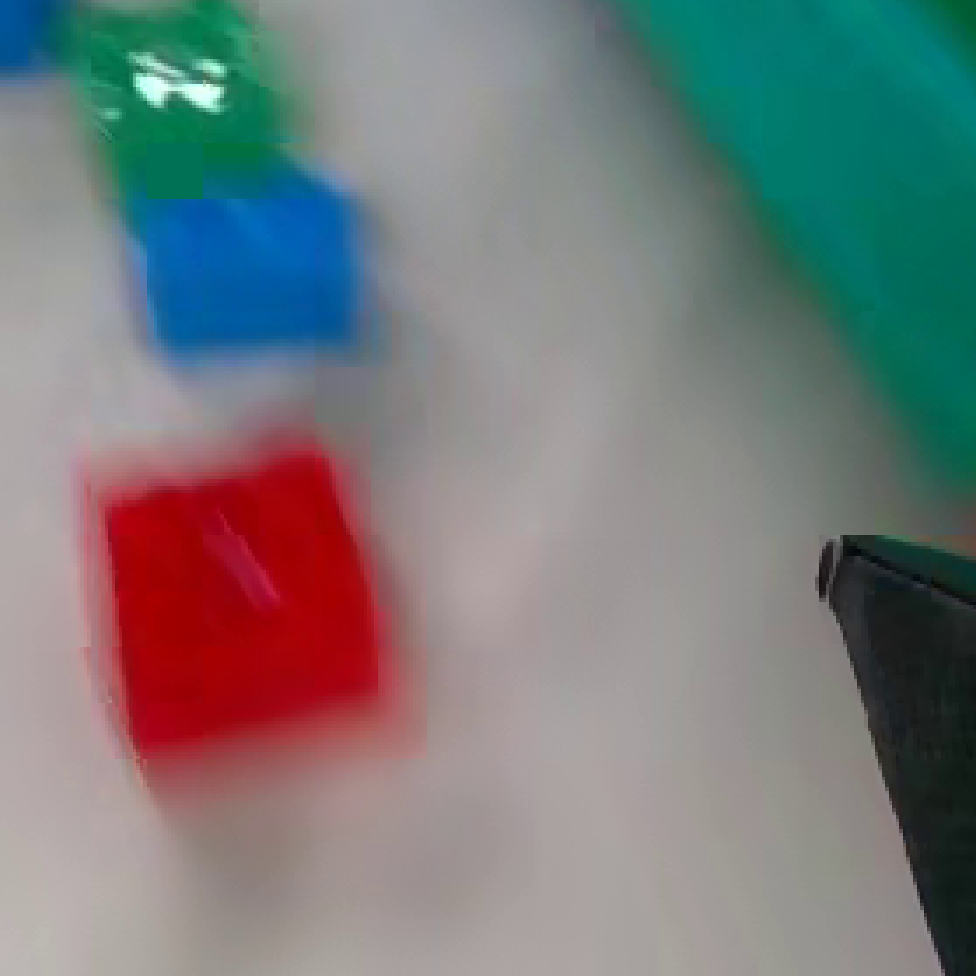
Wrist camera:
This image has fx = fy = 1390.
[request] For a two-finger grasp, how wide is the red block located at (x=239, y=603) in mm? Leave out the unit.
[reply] 30
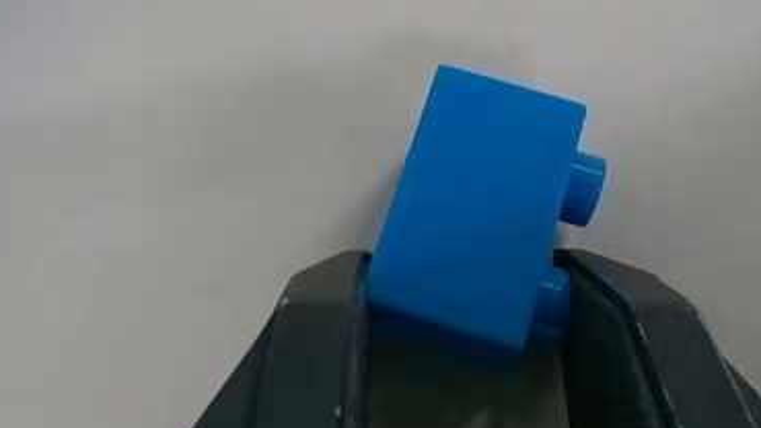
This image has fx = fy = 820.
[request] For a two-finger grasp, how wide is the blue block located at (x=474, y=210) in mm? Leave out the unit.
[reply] 18
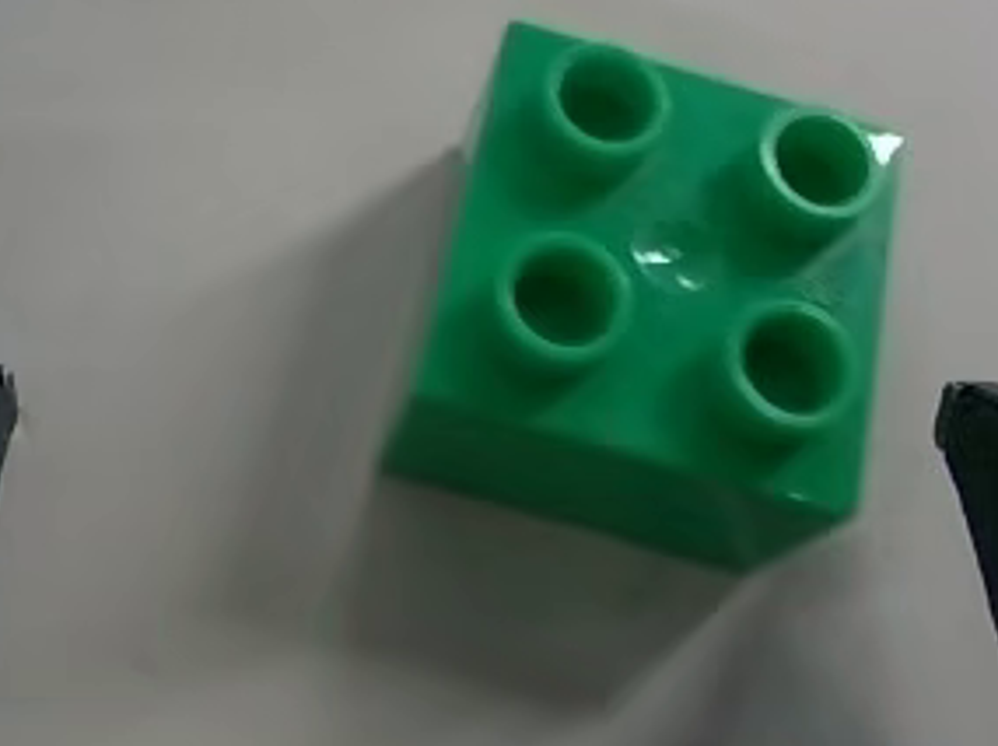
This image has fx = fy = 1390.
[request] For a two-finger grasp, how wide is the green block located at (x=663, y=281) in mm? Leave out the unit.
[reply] 32
